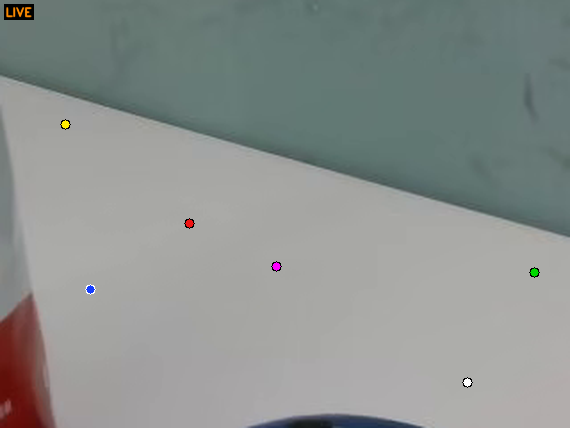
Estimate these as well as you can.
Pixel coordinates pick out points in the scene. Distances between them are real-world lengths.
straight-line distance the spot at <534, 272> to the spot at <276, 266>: 9.0 centimetres.
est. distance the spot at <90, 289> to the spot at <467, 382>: 14.1 centimetres.
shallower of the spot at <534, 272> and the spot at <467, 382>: The spot at <467, 382>.
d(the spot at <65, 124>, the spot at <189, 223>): 17.0 centimetres.
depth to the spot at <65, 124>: 57.0 centimetres.
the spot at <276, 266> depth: 38.6 centimetres.
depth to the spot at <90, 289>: 37.5 centimetres.
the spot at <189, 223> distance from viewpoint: 42.8 centimetres.
